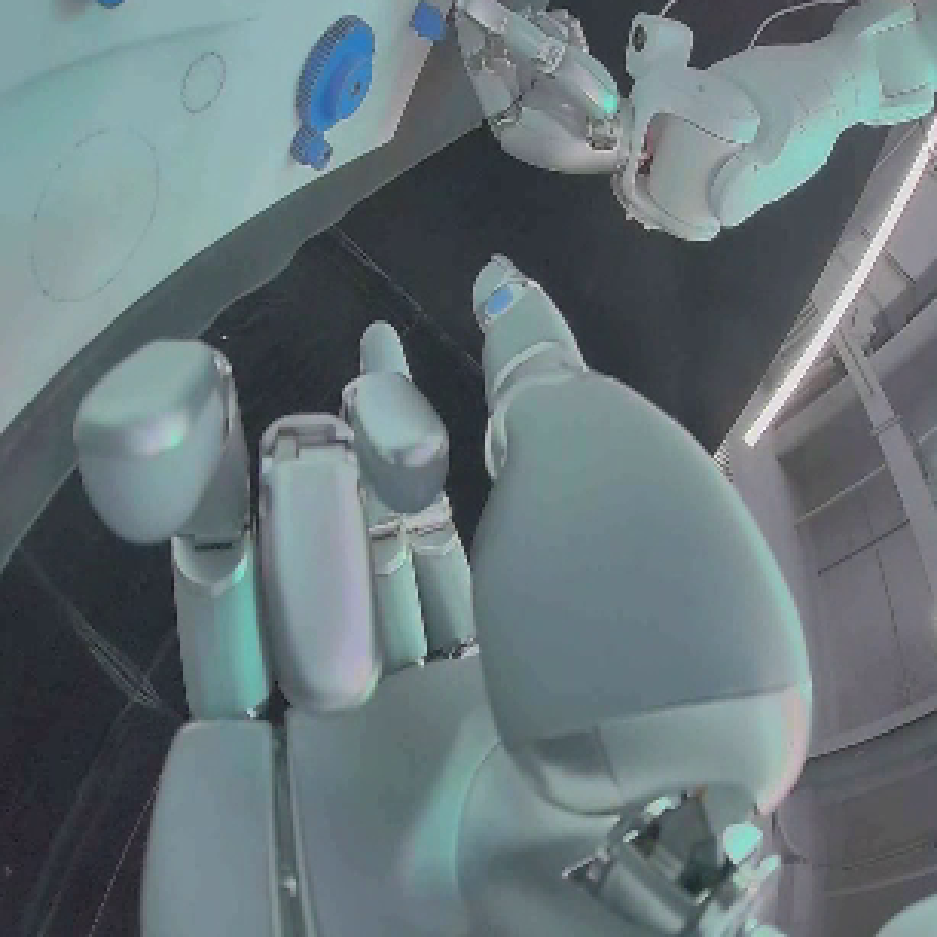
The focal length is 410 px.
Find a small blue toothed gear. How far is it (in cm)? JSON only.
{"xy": [337, 74], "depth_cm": 19.7}
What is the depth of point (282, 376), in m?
0.725
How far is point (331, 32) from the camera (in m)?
0.183
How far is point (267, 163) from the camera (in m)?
0.212
